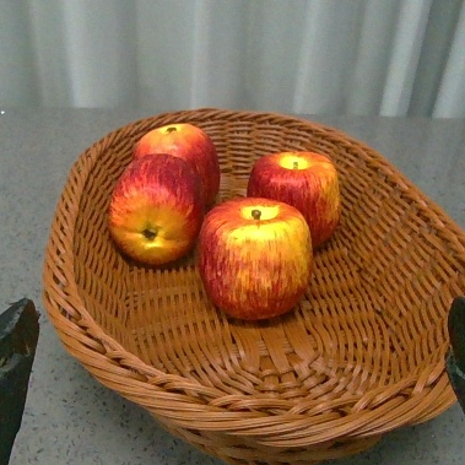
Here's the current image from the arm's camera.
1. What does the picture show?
A brown wicker basket holding four red and yellow apples sits on a speckled grey surface, with dark gripper fingers at the edges.
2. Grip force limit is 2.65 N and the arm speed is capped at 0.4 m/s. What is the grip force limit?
2.65 N
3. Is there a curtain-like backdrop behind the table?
Yes, there is a pale, vertically folded backdrop behind it.
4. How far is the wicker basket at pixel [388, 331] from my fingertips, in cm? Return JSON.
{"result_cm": 22.1}
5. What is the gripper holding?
Nothing, it looks empty.
